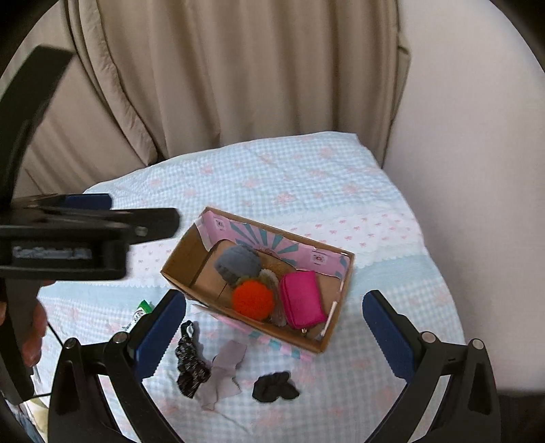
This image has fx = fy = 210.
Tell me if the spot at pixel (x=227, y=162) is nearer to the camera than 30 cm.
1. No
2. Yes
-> 1
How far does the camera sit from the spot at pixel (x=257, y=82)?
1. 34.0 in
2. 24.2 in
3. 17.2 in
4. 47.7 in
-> 2
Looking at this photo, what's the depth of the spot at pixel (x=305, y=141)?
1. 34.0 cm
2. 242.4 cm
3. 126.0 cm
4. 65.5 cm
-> 4
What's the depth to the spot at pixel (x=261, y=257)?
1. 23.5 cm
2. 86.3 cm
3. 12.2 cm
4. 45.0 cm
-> 4
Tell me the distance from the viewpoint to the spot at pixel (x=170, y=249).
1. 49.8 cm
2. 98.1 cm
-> 1
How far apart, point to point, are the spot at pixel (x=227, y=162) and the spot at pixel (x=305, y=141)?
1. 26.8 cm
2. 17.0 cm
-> 1
